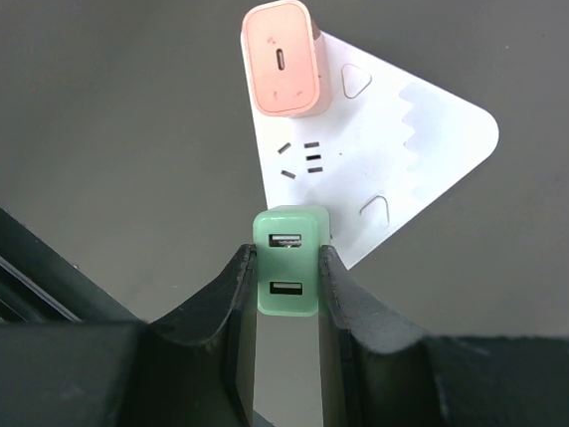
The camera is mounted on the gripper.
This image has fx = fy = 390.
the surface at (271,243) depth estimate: 14.6 centimeters
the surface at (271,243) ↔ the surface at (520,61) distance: 18.5 centimeters
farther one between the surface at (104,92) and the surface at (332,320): the surface at (104,92)
